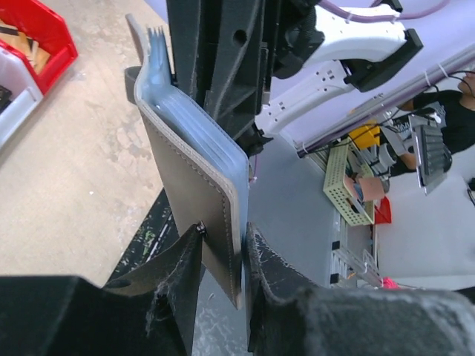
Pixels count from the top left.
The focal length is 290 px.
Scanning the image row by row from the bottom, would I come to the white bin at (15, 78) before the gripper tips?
No
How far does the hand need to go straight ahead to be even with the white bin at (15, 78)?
30.4 centimetres
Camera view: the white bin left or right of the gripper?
Left
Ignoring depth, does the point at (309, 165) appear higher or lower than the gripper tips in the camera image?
Higher
